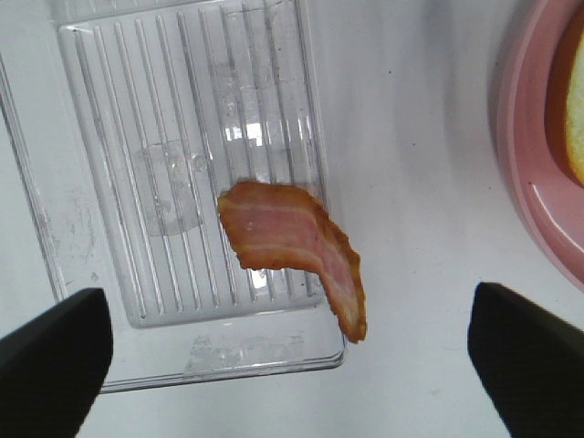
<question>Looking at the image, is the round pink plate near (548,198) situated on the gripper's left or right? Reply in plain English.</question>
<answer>Relative to my fingers, the round pink plate is on my right.</answer>
